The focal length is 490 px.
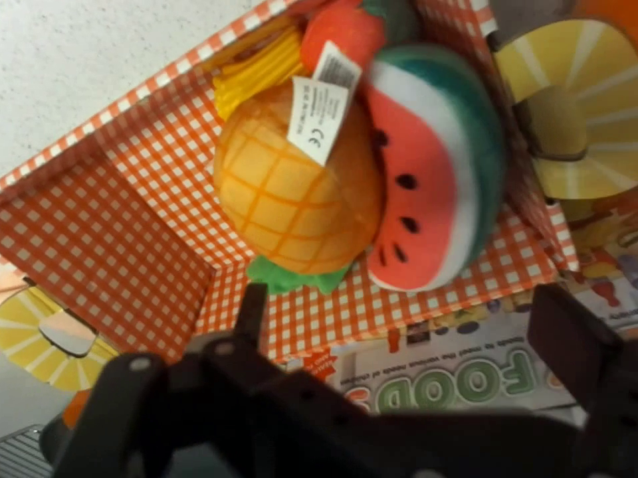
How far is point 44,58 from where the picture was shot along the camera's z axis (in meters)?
0.290

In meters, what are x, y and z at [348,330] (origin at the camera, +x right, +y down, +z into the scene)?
(0.018, 0.055, 0.292)

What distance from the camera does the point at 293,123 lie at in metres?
0.198

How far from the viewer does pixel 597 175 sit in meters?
0.197

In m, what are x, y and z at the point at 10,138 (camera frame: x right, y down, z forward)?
(-0.213, -0.070, 0.329)

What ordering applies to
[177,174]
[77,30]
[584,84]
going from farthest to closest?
[177,174] > [77,30] > [584,84]

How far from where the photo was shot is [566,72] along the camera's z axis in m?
0.172

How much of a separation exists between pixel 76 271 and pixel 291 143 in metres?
0.176

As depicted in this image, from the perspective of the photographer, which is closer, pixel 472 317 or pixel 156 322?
pixel 472 317

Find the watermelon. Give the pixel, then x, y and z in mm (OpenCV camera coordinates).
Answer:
(438, 173), at (49, -27, 203)

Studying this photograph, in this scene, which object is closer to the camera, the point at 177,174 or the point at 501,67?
the point at 501,67

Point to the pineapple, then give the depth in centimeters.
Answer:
(299, 198), 21.0 centimeters

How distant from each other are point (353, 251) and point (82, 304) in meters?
0.174

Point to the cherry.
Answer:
(339, 36)

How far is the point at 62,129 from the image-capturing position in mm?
322

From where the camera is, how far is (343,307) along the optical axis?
0.994 feet

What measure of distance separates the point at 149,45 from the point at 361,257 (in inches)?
7.09

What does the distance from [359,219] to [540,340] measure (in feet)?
0.316

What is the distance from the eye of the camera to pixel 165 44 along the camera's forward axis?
0.920 feet

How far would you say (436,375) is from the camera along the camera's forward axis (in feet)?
0.809
